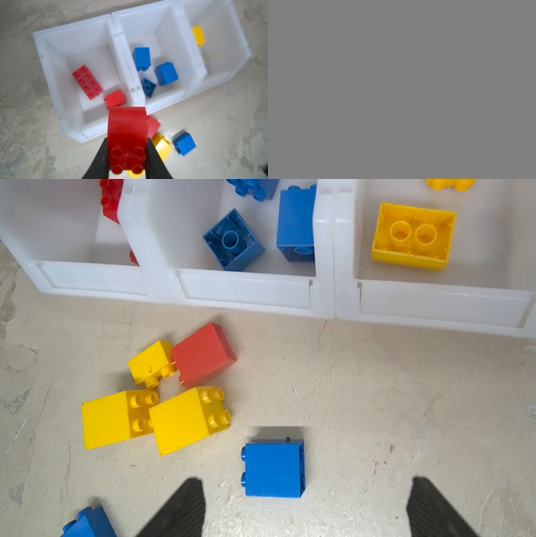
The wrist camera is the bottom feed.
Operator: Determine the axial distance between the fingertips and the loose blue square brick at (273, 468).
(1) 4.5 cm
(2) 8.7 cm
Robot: (2) 8.7 cm
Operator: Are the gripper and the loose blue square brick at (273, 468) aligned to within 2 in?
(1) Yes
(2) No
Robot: (2) No
